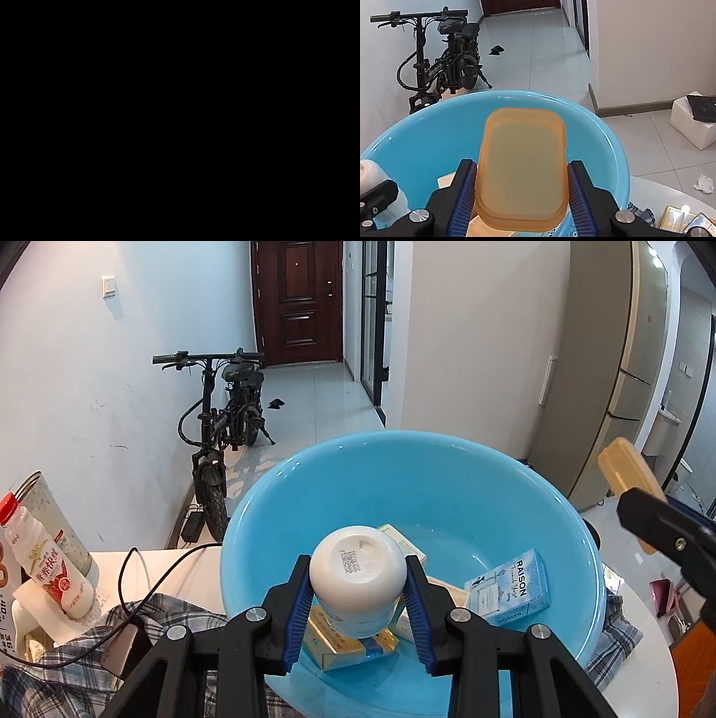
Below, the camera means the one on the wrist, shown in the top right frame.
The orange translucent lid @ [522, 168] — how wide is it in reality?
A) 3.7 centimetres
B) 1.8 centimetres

A)

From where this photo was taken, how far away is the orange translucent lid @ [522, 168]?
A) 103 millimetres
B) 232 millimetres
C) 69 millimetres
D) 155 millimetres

A)

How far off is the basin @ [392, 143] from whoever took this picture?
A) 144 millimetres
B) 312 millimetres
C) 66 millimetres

B)

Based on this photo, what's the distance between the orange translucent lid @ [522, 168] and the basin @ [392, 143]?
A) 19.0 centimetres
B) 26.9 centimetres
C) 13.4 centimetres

B)

